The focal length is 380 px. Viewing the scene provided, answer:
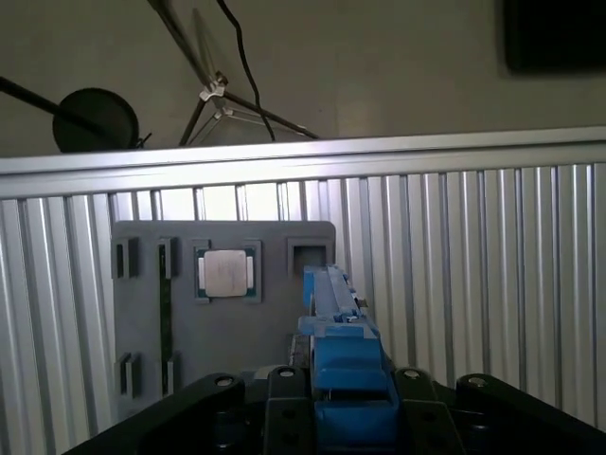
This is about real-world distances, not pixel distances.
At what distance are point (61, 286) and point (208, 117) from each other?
2.775 ft

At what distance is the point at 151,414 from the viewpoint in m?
0.092

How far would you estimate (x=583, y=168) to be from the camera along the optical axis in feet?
1.274

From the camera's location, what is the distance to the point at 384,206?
37.3 cm

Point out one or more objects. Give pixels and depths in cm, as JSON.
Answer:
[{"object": "fixture plate", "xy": [247, 332], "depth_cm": 35.2}]

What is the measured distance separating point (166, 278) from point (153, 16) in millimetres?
1103

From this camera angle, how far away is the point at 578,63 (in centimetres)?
118.0

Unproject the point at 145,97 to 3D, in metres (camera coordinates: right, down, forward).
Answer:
(-0.474, -0.409, 1.123)

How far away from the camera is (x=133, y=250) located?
33.1 centimetres

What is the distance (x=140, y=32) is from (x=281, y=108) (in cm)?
48.1

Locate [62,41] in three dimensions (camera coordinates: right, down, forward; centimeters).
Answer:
(-71.9, -57.3, 110.8)

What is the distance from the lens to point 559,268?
389 millimetres

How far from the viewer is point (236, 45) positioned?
1.142 meters

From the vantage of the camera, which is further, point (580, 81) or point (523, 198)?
point (580, 81)

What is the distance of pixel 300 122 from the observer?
115.7 centimetres

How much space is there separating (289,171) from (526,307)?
0.927ft

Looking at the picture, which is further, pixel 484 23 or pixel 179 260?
pixel 484 23

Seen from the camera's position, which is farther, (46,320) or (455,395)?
(46,320)
